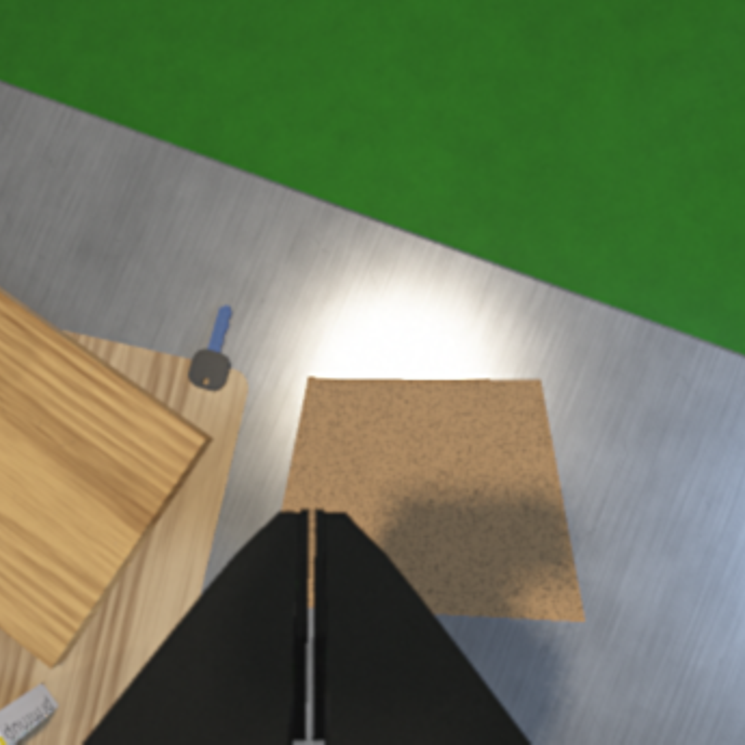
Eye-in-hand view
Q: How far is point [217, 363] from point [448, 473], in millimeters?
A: 150 mm.
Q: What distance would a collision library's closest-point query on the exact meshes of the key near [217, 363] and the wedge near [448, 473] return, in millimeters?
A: 45 mm.
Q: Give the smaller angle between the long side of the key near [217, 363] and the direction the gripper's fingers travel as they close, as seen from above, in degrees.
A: 75 deg.
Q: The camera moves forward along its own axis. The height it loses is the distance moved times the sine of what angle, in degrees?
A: 84 deg.
